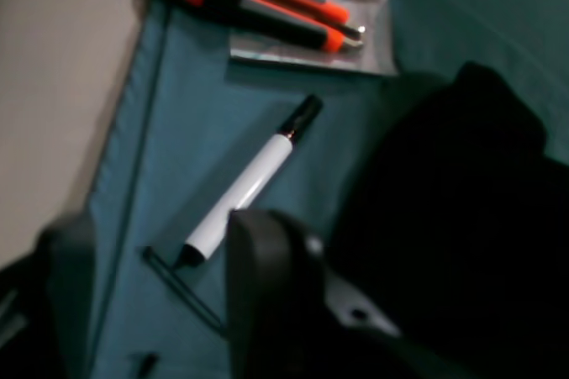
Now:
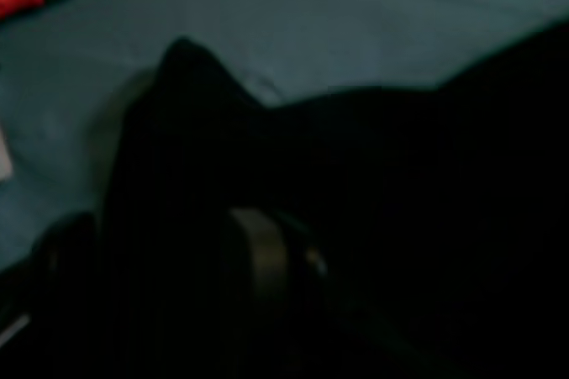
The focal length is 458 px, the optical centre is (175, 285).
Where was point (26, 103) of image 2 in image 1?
[413, 26]
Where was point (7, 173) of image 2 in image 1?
[389, 72]
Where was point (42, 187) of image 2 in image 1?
[412, 95]
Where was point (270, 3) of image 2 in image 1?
out of view
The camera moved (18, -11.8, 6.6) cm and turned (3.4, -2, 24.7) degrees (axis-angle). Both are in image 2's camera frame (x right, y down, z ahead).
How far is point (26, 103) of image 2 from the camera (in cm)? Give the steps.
In image 1: (413, 26)
Lens distortion: small
Corrected for the turn = (413, 26) rotated by (-3.4, 2, -24.7) degrees = (302, -19)
Shift in x = 302 - 26 = 276 px
Pixels from centre = 302 - 175 = 127 px
Depth = (focal length · move right - pixels from centre · move ahead) / shift = (458 · 18 - 127 · 6.6) / 276 = (8244 - 838.2) / 276 = 7405.8 / 276 = 26.8 cm
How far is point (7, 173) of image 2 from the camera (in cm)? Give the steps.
In image 1: (389, 72)
Lens distortion: small
Corrected for the turn = (389, 72) rotated by (-3.4, 2, -24.7) degrees = (300, 30)
Shift in x = 300 - 7 = 293 px
Pixels from centre = 300 - 175 = 125 px
Depth = (focal length · move right - pixels from centre · move ahead) / shift = (458 · 18 - 125 · 6.6) / 293 = (8244 - 825) / 293 = 7419 / 293 = 25.3 cm
